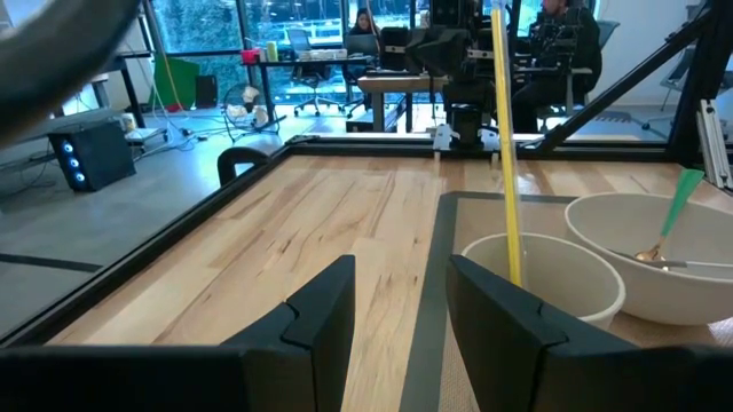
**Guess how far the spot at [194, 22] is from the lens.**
About 4.50 metres from the camera.

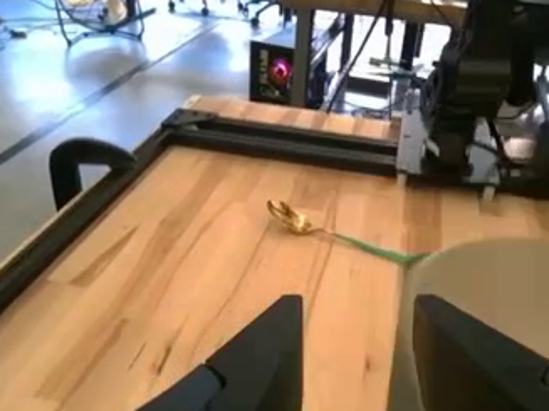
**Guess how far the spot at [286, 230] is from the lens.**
About 0.58 metres from the camera.

